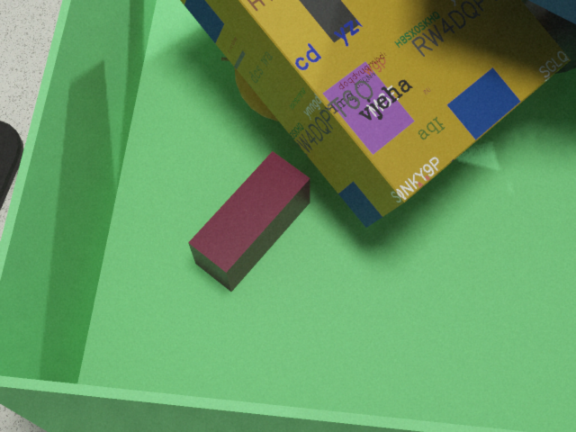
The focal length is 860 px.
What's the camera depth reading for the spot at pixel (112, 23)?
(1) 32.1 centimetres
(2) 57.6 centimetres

2

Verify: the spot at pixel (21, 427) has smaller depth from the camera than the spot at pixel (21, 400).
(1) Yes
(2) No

2

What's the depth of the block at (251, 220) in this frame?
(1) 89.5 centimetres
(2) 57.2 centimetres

2

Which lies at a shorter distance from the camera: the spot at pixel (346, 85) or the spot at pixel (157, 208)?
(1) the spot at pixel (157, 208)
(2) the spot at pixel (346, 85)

2

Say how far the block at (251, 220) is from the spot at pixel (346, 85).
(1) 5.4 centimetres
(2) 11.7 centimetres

2

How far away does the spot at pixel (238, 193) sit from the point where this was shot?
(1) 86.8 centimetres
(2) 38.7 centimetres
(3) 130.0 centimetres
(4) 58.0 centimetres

4

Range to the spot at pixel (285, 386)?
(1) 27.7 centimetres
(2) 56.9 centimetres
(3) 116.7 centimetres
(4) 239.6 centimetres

2

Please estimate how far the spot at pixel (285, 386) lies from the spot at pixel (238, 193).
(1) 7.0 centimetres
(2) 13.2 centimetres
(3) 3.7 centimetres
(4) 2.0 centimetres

2

